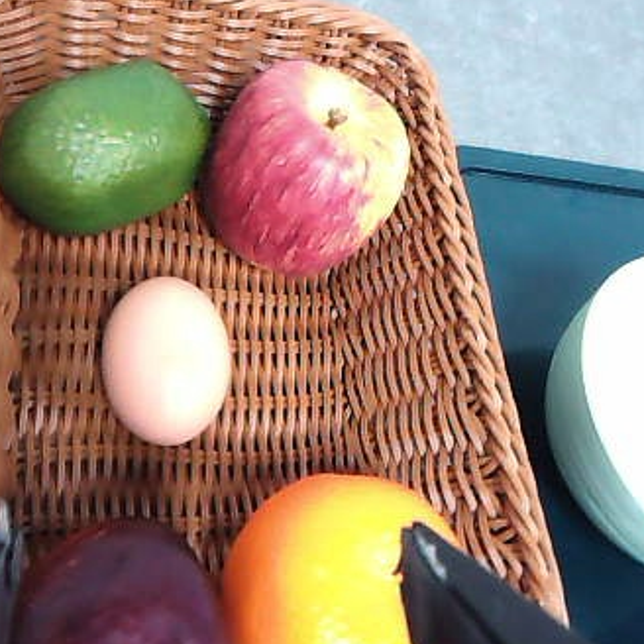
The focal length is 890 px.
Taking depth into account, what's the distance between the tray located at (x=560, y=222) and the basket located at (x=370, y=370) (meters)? Just about 0.163 meters.
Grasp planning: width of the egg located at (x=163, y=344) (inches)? 1.7 inches, roughly.
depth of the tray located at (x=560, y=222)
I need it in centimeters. 44.3 centimeters or so.
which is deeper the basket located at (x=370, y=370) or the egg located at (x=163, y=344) The basket.
